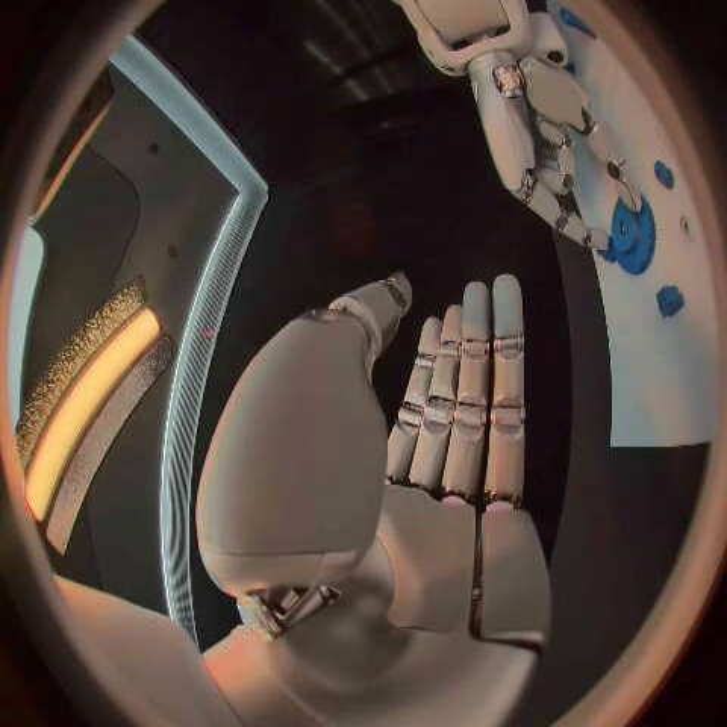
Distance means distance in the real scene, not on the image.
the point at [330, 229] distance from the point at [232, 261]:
0.86 metres
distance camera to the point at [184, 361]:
1.01 metres
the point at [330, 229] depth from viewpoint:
0.96 metres
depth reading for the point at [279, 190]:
1.39 metres
